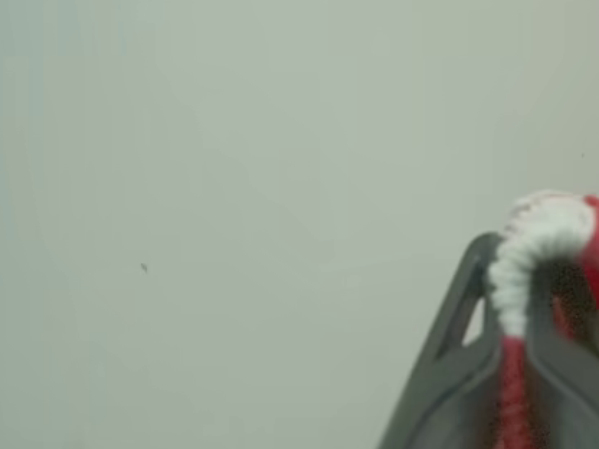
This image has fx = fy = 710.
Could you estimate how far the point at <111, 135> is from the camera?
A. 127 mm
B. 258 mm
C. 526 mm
C
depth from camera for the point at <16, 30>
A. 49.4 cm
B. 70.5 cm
A
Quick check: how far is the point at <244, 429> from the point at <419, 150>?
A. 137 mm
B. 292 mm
B
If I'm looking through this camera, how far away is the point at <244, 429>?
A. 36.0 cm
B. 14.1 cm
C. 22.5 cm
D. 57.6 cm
D
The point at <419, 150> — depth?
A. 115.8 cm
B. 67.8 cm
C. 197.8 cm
B
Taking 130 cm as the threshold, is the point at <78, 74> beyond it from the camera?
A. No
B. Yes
A
